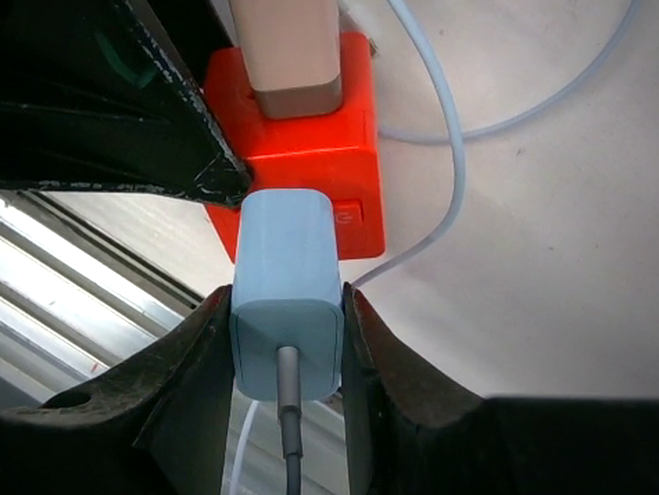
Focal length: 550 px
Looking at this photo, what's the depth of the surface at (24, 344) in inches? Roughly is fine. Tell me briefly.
The depth at the surface at (24, 344) is 11 inches.
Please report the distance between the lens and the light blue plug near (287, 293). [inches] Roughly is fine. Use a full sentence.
From the look of it, the light blue plug near (287, 293) is 5 inches from the camera.
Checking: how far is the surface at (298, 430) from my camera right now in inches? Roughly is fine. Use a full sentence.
From the look of it, the surface at (298, 430) is 5 inches from the camera.
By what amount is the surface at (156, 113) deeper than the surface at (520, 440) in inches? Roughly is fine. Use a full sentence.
The depth offset of the surface at (156, 113) relative to the surface at (520, 440) is 4 inches.
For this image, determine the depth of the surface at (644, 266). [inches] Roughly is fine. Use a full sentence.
The z-distance from the camera to the surface at (644, 266) is 10 inches.
